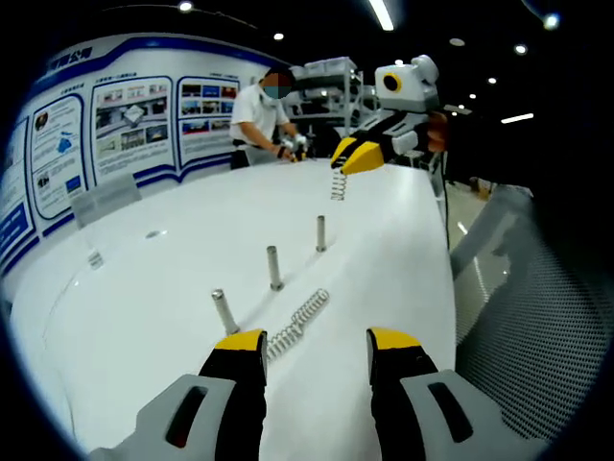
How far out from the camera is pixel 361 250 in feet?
1.110

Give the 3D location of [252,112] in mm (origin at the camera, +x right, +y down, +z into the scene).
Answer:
(-409, -852, 1183)

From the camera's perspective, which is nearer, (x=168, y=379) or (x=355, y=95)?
(x=168, y=379)

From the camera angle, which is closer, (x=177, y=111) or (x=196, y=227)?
(x=196, y=227)

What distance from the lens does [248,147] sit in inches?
55.19

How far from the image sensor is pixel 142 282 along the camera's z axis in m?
0.237

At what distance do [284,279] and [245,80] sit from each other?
308.5 cm

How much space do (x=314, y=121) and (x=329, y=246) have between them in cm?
248.0

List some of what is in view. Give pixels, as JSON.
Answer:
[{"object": "spring", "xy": [338, 183]}]

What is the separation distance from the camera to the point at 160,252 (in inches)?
12.62

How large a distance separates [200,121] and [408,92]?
2525mm

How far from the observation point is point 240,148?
141.2 centimetres

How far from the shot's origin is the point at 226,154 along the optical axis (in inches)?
94.57

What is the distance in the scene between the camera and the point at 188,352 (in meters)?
0.154

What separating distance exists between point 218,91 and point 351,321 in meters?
2.835

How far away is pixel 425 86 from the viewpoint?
0.165 meters

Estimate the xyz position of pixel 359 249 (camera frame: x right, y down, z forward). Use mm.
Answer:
(81, 23, 341)

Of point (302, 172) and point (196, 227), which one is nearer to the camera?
point (196, 227)
